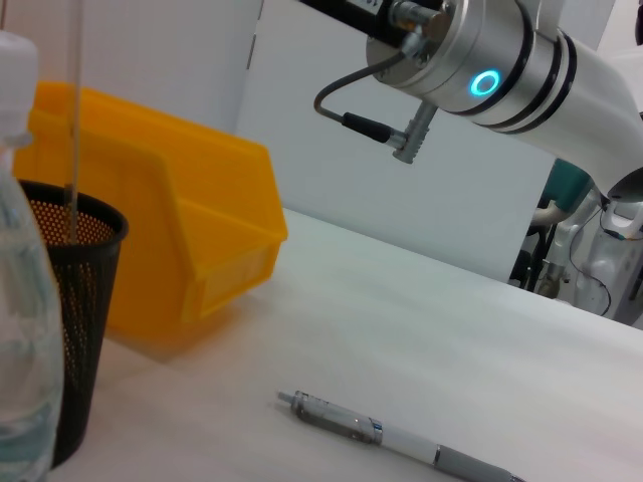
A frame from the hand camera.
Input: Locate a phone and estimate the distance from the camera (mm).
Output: I'd need a view that shows the phone, and this one doesn't.
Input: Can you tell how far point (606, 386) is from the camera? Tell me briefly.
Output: That's 512 mm.
